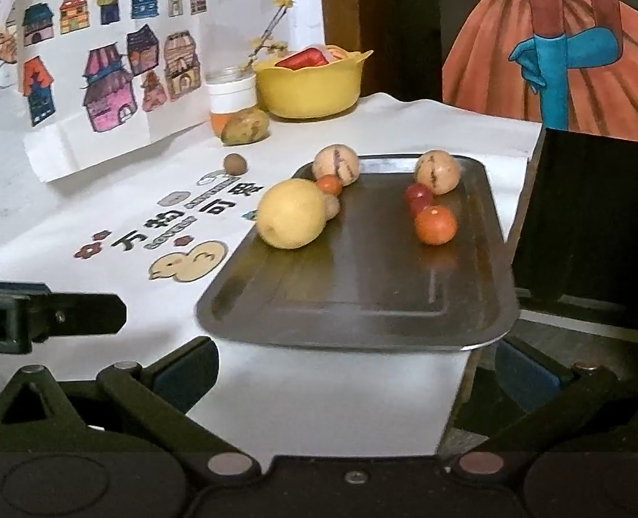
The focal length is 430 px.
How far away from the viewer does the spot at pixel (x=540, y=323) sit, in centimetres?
111.0 centimeters
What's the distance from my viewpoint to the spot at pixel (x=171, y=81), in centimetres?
57.1 centimeters
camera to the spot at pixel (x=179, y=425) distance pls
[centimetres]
6.8 centimeters
